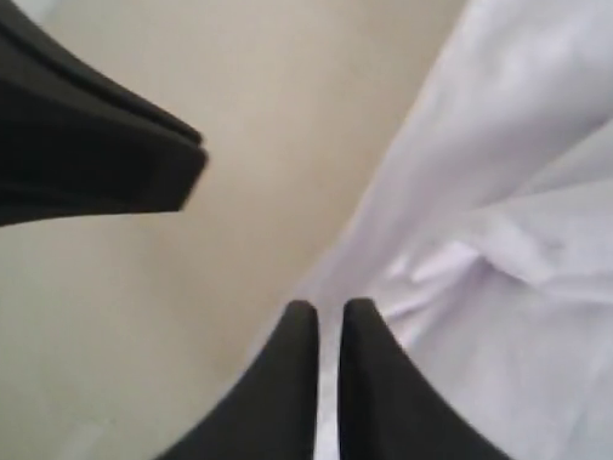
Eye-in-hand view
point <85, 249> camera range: 457 mm
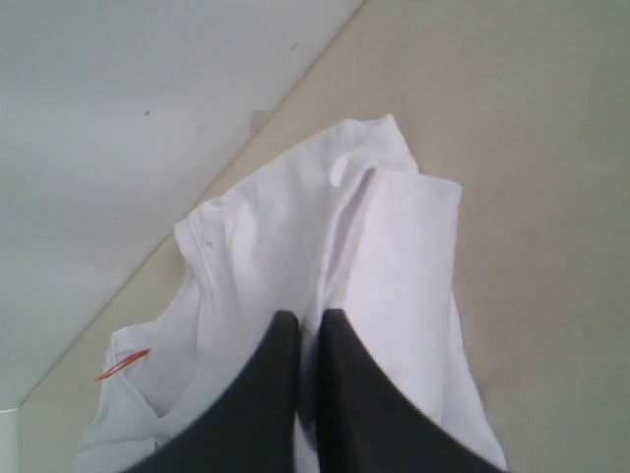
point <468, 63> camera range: 188 mm
